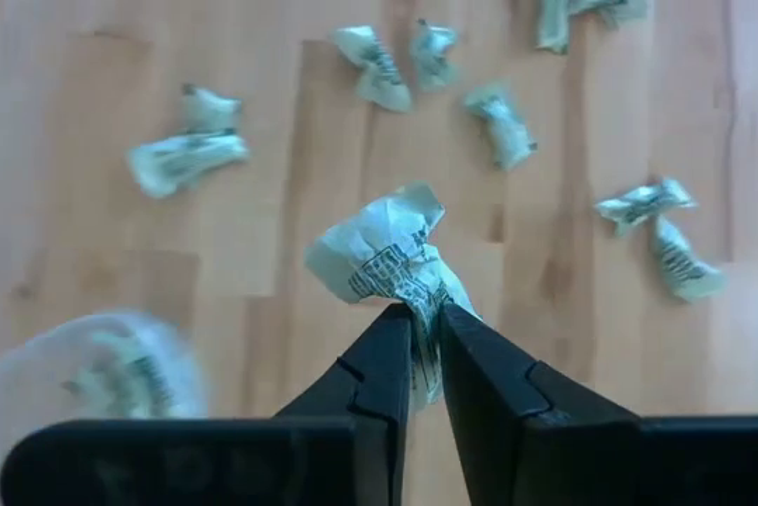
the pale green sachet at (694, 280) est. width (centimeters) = 2.2
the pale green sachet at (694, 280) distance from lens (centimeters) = 26.6
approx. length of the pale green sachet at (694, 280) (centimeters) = 4.7
